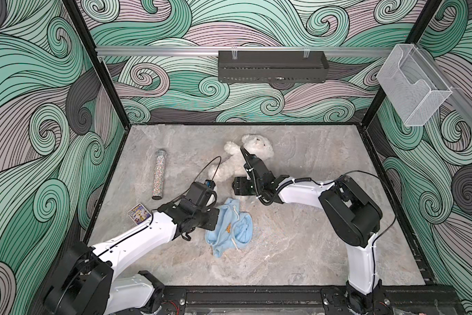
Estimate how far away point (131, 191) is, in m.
0.994
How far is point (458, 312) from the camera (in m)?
0.736
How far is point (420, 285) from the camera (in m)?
0.787
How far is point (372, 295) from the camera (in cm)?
62.8
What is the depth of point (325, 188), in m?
0.572
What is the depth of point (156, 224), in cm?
55.6
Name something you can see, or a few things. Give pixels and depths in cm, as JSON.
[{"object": "black base mounting rail", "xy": [436, 302], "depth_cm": 74.9}]
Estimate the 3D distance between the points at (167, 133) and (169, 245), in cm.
53.7
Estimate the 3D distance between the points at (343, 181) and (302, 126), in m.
0.717
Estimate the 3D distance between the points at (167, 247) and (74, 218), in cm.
34.6
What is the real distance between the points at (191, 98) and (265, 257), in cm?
75.4
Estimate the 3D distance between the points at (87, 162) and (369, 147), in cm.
123.3
